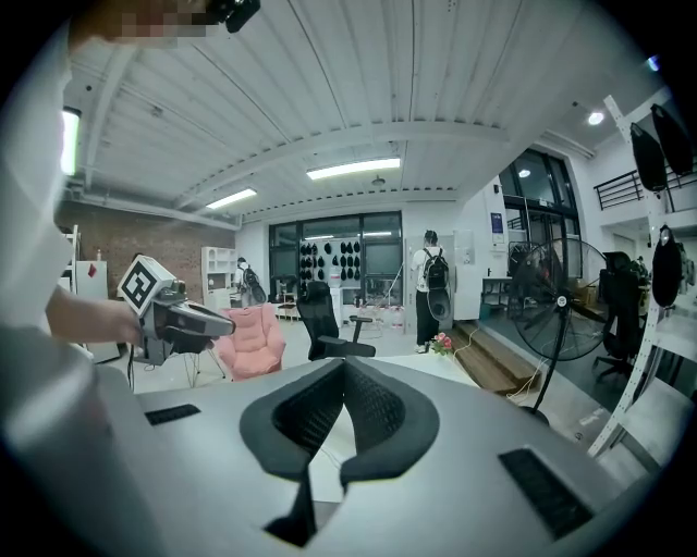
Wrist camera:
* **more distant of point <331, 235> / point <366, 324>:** point <331, 235>
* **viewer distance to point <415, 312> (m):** 2.90
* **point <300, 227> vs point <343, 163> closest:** point <343, 163>
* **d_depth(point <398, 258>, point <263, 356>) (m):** 2.24
